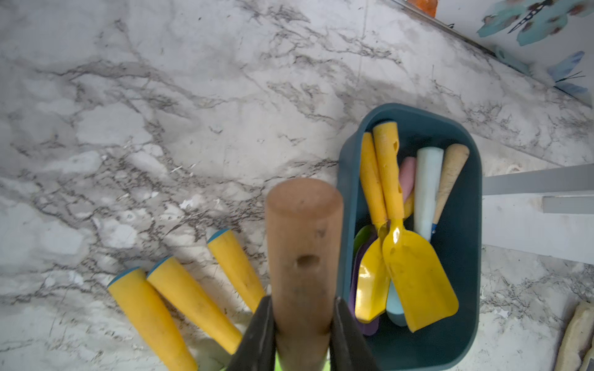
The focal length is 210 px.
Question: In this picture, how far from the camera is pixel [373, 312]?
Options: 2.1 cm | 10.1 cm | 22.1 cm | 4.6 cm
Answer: 22.1 cm

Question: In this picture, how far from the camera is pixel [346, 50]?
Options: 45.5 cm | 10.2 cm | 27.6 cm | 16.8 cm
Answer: 27.6 cm

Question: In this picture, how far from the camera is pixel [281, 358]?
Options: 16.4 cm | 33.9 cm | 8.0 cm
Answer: 8.0 cm

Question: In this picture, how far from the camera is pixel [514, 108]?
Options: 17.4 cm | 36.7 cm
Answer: 36.7 cm

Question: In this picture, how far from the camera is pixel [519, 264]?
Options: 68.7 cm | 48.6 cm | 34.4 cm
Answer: 34.4 cm

